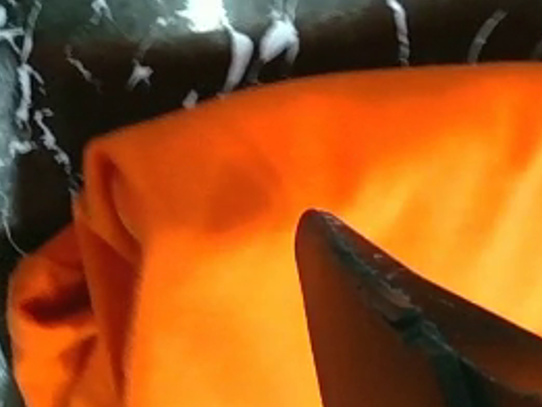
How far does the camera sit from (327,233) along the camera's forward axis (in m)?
0.137

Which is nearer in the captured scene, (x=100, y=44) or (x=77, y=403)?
(x=100, y=44)

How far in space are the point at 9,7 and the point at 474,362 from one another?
0.096m

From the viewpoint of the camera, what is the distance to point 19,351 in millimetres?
166

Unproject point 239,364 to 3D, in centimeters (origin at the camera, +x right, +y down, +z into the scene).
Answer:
(-0.7, 3.2, 16.8)

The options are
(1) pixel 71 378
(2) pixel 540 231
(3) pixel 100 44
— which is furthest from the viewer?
(2) pixel 540 231

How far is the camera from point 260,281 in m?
0.160

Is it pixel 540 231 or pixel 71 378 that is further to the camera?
pixel 540 231

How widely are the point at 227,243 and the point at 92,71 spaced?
0.042 meters

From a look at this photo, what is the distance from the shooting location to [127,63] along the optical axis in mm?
157

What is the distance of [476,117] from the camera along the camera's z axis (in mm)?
183

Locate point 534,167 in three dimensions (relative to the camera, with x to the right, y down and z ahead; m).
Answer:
(0.059, -0.009, 0.193)

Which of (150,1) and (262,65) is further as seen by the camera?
(262,65)

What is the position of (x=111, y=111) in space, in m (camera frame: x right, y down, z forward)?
(-0.032, -0.019, 0.161)

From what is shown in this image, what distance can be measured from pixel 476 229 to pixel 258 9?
0.070 m

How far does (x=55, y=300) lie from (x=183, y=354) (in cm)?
3.0

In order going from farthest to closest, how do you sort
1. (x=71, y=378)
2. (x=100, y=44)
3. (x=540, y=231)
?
(x=540, y=231) > (x=71, y=378) > (x=100, y=44)

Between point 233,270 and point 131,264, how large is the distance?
19 mm

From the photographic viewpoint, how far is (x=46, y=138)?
0.509ft

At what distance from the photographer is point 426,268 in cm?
18.9

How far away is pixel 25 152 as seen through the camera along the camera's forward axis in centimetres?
15.4

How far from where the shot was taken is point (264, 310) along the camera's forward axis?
0.165m

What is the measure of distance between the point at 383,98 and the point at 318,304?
0.170ft
